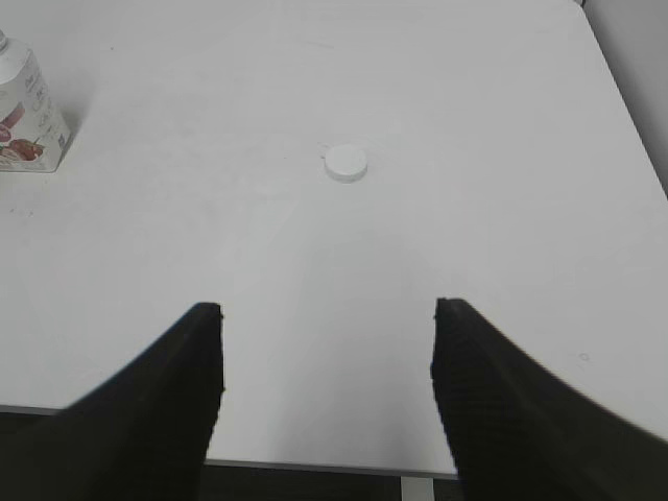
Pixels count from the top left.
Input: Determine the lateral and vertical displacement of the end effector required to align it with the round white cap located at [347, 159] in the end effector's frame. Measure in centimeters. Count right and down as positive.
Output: +2.1, +6.1
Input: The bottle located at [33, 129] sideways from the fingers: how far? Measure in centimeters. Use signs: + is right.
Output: -23.1
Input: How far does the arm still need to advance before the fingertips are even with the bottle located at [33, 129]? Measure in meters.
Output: 0.315
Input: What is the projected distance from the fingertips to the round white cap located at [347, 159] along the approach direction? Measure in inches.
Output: 14.0
